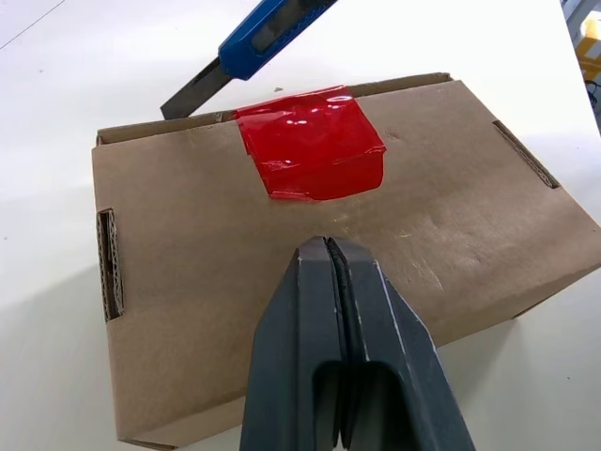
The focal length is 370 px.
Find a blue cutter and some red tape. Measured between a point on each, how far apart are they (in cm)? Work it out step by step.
Blue cutter: at (276, 21), depth ~ 10.9 cm
Red tape: at (315, 149), depth ~ 12.7 cm
Difference across the image ~ 3.7 cm
Depth difference = 12.7 - 10.9 = 1.8 cm
Straight-line distance = sqrt(difference across the image**2 + depth difference**2) = sqrt(3.7**2 + 1.8**2) = 4.1 cm
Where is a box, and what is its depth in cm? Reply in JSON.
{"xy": [470, 227], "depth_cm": 11.7}
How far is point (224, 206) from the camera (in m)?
0.116
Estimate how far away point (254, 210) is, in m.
0.115
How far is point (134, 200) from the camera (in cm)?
11.6
